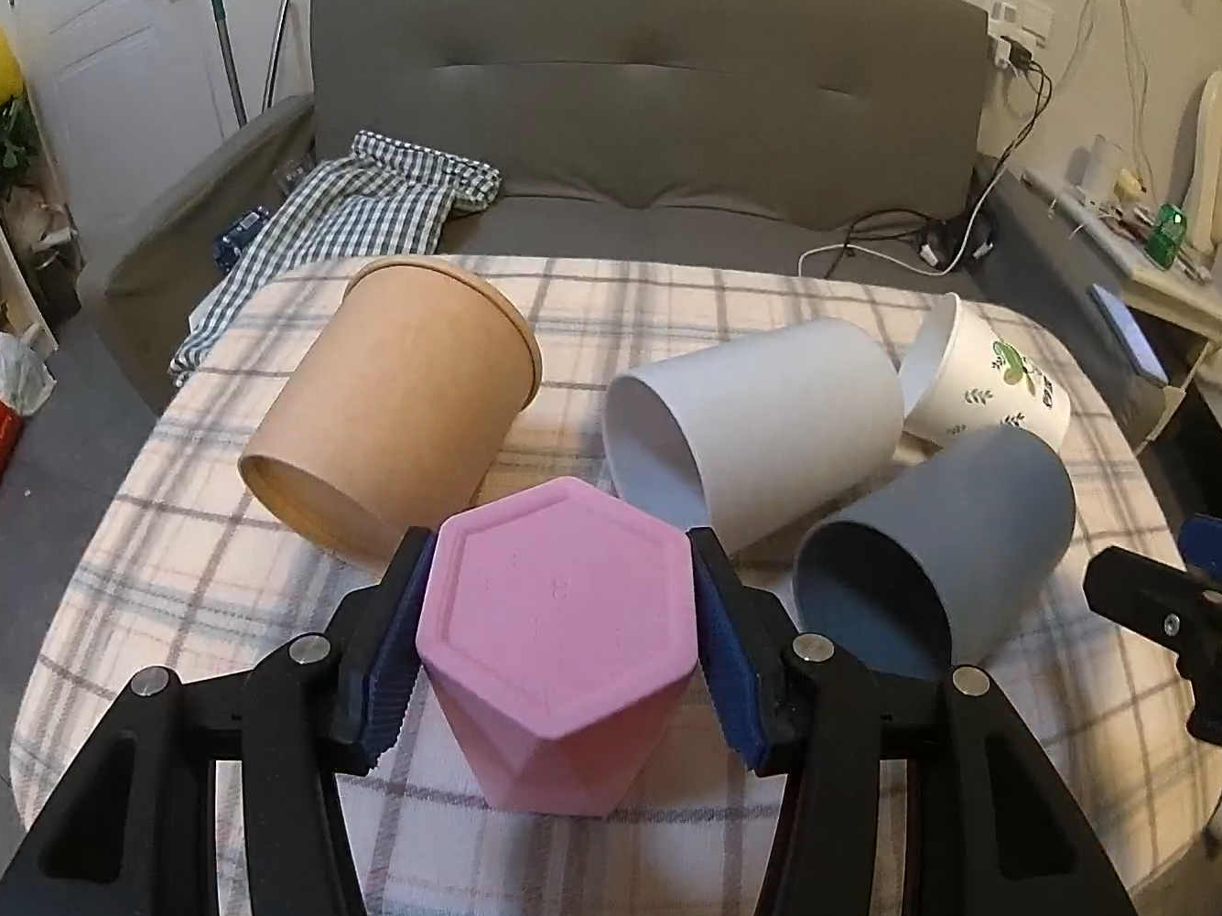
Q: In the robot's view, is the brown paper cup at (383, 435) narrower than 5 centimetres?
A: No
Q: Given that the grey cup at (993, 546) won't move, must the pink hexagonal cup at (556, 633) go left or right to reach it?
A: Right
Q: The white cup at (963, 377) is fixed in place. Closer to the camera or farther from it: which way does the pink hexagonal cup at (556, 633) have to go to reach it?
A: Farther
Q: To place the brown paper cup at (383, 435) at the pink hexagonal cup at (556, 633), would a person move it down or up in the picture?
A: Down
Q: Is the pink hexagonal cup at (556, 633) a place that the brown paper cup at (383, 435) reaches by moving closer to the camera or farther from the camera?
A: Closer
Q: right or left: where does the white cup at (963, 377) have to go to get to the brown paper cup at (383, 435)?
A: Left
